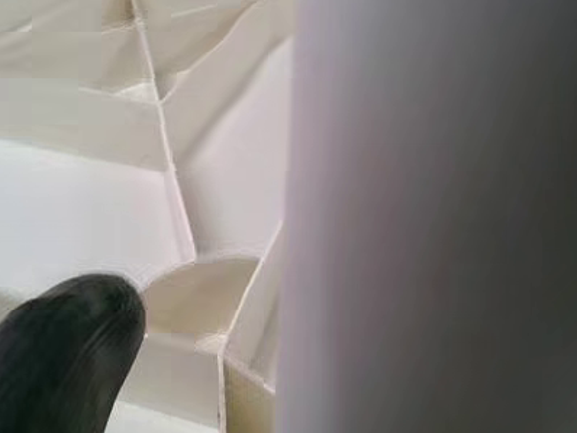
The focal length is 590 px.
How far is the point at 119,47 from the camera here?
0.302 m

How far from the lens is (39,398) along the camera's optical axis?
0.063 metres

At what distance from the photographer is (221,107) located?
0.268 meters

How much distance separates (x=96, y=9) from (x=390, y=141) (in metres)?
0.335

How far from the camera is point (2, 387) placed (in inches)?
2.43

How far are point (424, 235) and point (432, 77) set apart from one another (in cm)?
1.5

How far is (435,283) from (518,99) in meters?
0.019

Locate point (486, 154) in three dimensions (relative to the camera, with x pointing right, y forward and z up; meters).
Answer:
(0.017, 0.052, 0.005)

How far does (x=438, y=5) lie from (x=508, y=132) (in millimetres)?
12

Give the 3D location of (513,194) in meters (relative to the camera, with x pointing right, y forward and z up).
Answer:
(0.020, 0.052, 0.002)

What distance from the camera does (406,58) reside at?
52mm

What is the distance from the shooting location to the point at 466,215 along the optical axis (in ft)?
0.177

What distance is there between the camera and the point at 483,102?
5.1cm

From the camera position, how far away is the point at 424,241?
5.7 centimetres

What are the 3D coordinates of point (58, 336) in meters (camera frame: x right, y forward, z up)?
(-0.028, 0.070, -0.015)

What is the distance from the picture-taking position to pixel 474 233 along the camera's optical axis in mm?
55
